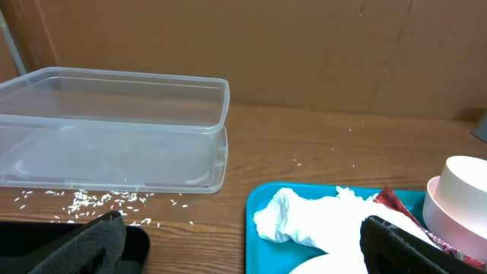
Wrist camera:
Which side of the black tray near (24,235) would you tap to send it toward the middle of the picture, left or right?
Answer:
Left
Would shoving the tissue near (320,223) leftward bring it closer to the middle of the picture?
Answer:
Yes
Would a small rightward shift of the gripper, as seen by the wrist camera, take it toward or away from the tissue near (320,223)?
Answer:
Toward
